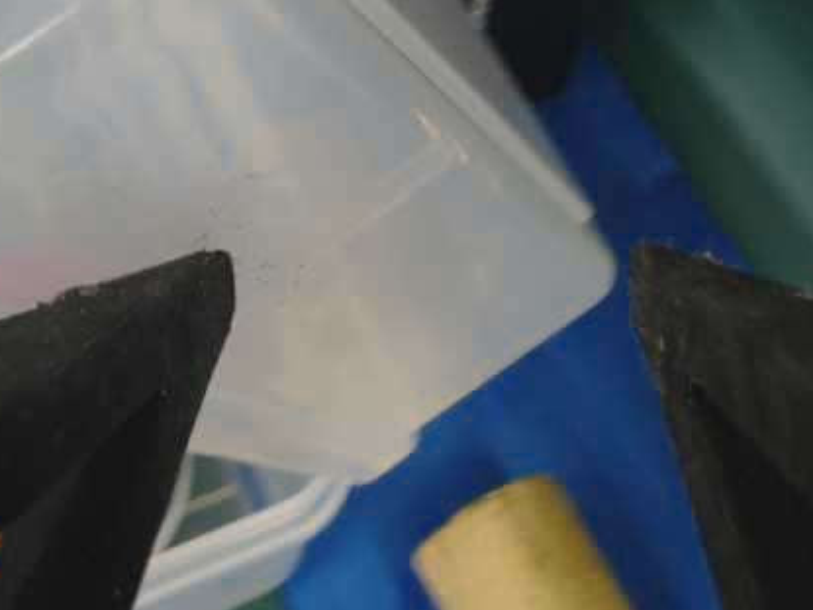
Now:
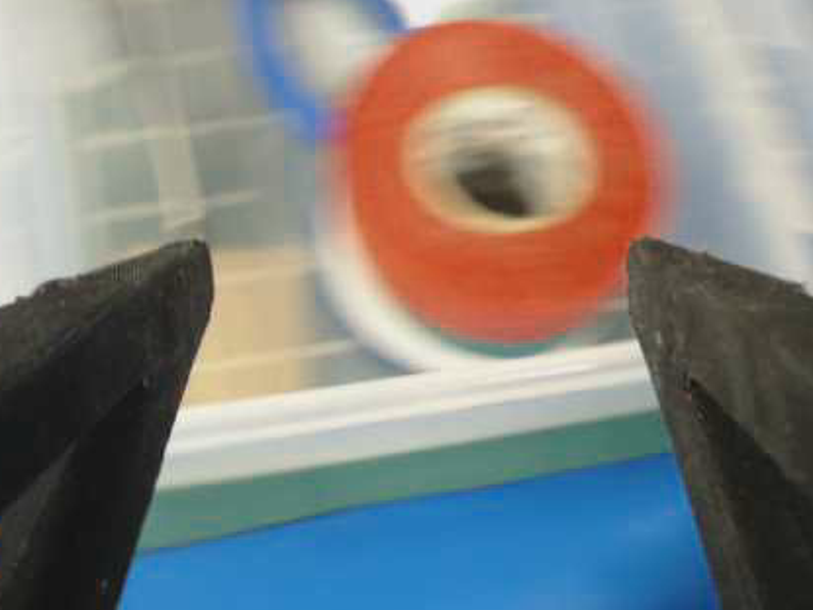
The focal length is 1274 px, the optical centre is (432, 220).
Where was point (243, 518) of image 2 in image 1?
out of view
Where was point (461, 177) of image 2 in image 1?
hidden
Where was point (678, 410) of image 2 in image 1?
on the gripper
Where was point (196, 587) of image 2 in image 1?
out of view
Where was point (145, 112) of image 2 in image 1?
out of view
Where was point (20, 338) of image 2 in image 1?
on the gripper
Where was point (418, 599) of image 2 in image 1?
out of view
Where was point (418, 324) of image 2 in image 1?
hidden
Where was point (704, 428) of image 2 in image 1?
on the gripper
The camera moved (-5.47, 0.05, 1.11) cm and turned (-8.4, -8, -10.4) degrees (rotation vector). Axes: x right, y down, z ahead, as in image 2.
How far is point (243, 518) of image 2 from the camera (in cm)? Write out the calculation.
Match in image 1: out of view, so can't triangulate
Estimated depth ≈ 32.7 cm
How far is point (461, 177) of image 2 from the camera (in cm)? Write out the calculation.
Match in image 1: hidden, so can't triangulate
Estimated depth ≈ 28.7 cm
